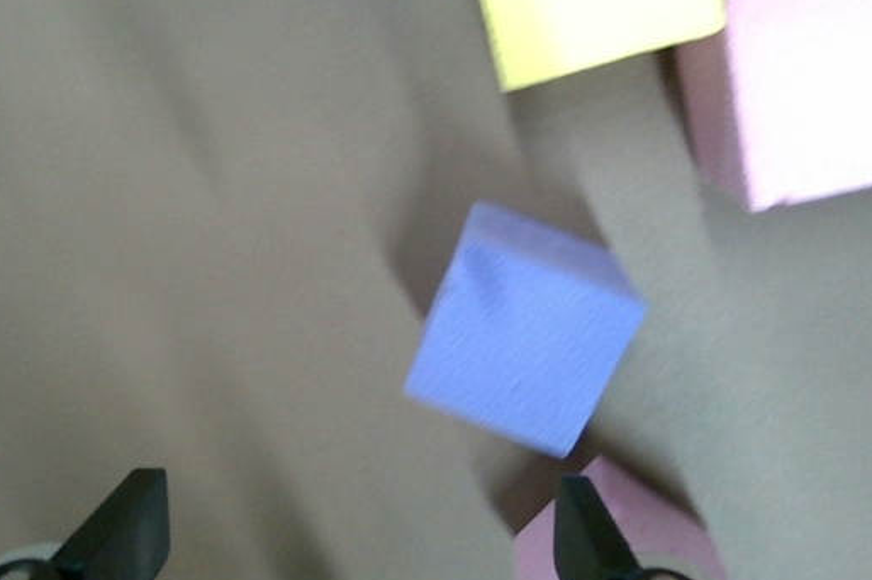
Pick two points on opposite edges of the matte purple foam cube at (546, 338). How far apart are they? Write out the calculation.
Physical size ≈ 6.0 cm
Opposite edges: (438, 295), (614, 366)
Size in the image = sqrt((614 - 438)^2 + (366 - 295)^2) = 190 px
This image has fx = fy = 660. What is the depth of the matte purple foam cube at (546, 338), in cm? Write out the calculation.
Distance from the camera = focal length * physical size / size in the image = 660 * 6.0 / 190 = 20.8 cm
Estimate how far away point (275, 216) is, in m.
0.271
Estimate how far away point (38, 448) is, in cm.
32.6
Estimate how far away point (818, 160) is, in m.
0.181
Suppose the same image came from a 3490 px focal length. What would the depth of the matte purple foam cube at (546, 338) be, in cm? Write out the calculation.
Distance from the camera = focal length * physical size / size in the image = 3490 * 6.0 / 190 = 110.2 cm
